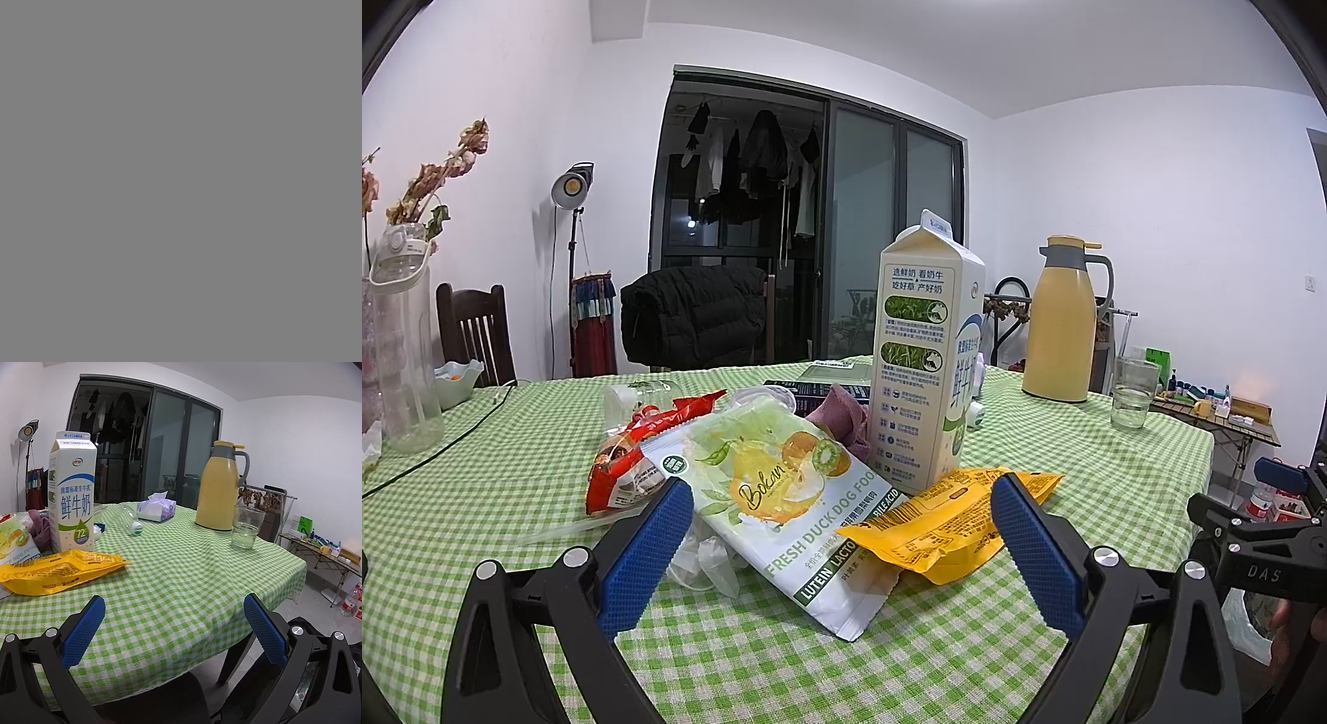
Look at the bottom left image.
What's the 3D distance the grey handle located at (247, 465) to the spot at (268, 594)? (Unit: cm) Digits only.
41.0
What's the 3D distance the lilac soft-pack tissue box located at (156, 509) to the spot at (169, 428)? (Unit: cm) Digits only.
215.2
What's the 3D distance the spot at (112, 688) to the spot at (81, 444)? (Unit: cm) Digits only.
33.3
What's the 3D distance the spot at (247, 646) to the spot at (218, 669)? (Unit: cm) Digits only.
37.8
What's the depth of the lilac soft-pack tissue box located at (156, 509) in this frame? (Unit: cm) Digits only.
55.5
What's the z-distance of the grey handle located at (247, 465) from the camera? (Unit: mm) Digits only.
485
